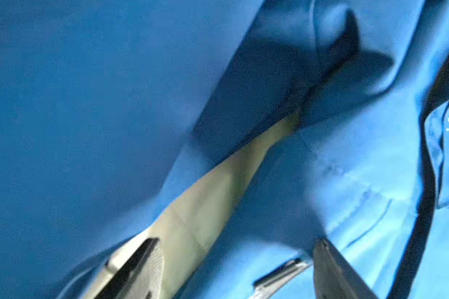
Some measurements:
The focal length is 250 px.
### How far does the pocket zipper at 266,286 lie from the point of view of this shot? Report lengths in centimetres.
10.8 centimetres.

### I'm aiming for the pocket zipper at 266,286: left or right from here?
Right.

